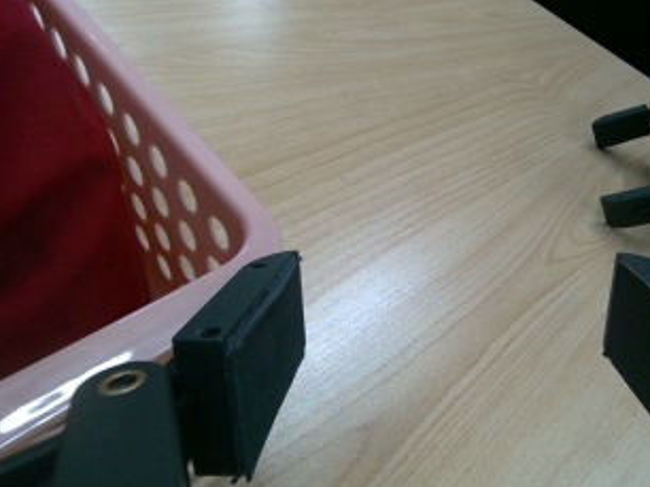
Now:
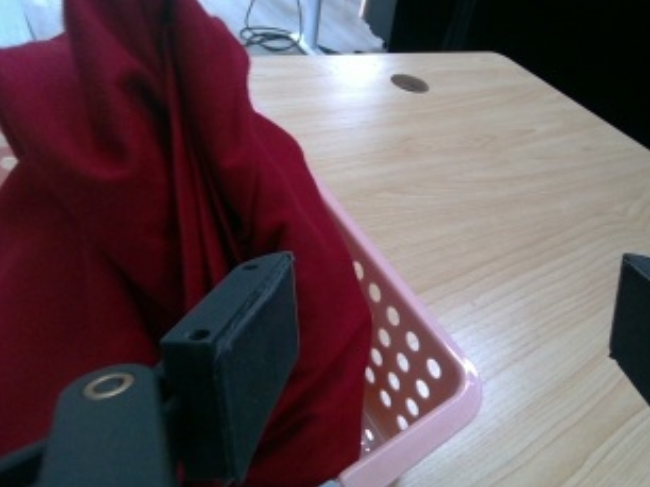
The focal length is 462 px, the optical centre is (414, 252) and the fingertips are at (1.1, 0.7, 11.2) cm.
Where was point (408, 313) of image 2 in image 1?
[179, 157]
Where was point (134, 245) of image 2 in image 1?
out of view
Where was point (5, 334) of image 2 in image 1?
out of view
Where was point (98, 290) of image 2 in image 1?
out of view
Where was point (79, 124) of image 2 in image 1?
out of view
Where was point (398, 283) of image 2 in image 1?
[166, 119]
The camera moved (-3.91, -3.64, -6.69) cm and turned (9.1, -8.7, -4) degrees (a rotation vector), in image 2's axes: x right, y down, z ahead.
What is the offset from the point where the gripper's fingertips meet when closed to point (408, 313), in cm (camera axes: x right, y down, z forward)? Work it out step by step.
Match in image 1: (179, 157)
Lens distortion: small
With the camera's turn undone = (179, 157) rotated by (-9.1, 8.7, 4) degrees = (269, 223)
Shift in x = 269 - 408 = -139 px
Pixels from centre = 269 - 414 = -145 px
Depth = (focal length · move right - pixels from centre · move ahead) / shift = (462 · (-3.91) - (-145) · (-6.69)) / (-139) = (-1806.42 - 970.05) / (-139) = -2776.47 / (-139) = 20.0 cm
Right of the camera = (x - centre x) · depth / focal length = (408 - 414) · 20.0 / 462 = -0.3 cm
Down from the camera = (y - centre y) · depth / focal length = (313 - 252) · 20.0 / 462 = 2.6 cm
Offset = (right, down, depth) - fingertips = (-0.3, 2.6, 20.0) - (1.1, 0.7, 11.2) = (-1.4, 1.9, 8.8) cm
If I closed now, would that point be between the fingertips? no
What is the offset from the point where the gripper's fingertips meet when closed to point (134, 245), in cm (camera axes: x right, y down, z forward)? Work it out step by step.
Match in image 1: out of view, so can't triangulate
Estimated depth ≈ 12.5 cm
Right of the camera = (x - centre x) · depth / focal length = (134 - 414) · 12.5 / 462 = -7.6 cm
Down from the camera = (y - centre y) · depth / focal length = (245 - 252) · 12.5 / 462 = -0.2 cm
Offset = (right, down, depth) - fingertips = (-7.6, -0.2, 12.5) - (1.1, 0.7, 11.2) = (-8.7, -0.9, 1.3) cm
If I closed now, would that point be between the fingertips? no
